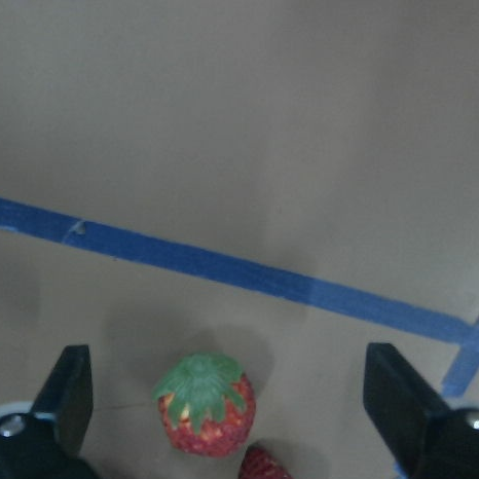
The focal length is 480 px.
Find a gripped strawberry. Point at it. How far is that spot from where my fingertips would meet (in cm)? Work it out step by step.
Where the fingertips would meet: pixel (226, 361), depth ≈ 15.9 cm
Gripped strawberry: pixel (206, 396), depth ≈ 14.2 cm
Ahead = object depth - fingertip depth = 14.2 - 15.9 = -1.7 cm
Right of the fingertips ≈ -0.7 cm
Down from the fingertips ≈ 0.6 cm
Straight-line distance = √(ahead² + right² + down²) = √((-1.7)² + (-0.7)² + 0.6²) = 1.9 cm
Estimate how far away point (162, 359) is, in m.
0.163
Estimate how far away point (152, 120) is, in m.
0.136
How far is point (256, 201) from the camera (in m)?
0.144
